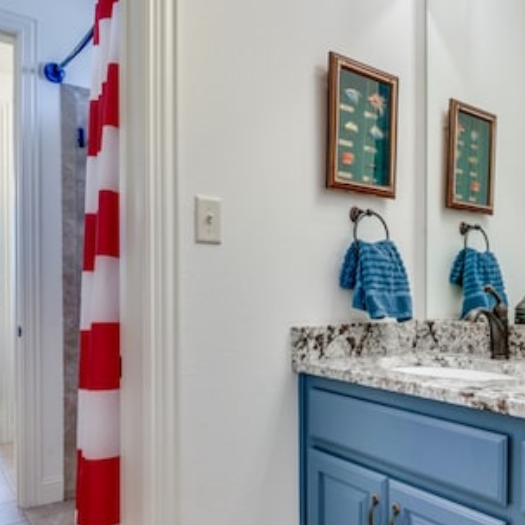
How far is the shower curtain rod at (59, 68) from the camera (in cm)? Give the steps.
Opposite edges: (42, 75), (93, 33)
True span ≈ 32.8 cm
Apparent span = sqrt((93 - 42)^2 + (75 - 33)^2) = 66 px
Focal length ≈ 530 px
Distance from the camera = focal length * true span / apparent span = 530 * 32.8 / 66 = 263.4 cm
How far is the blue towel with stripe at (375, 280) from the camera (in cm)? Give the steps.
Opposite edges: (376, 240), (376, 319)
True span ≈ 23.0 cm
Apparent span = 319 - 240 = 79 px
Distance from the camera = focal length * true span / apparent span = 530 * 23.0 / 79 = 154.3 cm
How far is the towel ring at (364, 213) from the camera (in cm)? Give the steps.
Opposite edges: (351, 223), (386, 223)
True span ≈ 10.9 cm
Apparent span = 386 - 351 = 35 px
Distance from the camera = focal length * true span / apparent span = 530 * 10.9 / 35 = 165.1 cm
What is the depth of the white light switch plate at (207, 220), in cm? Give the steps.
Opposite edges: (207, 196), (207, 244)
True span ≈ 11.7 cm
Apparent span = 244 - 196 = 48 px
Distance from the camera = focal length * true span / apparent span = 530 * 11.7 / 48 = 129.2 cm
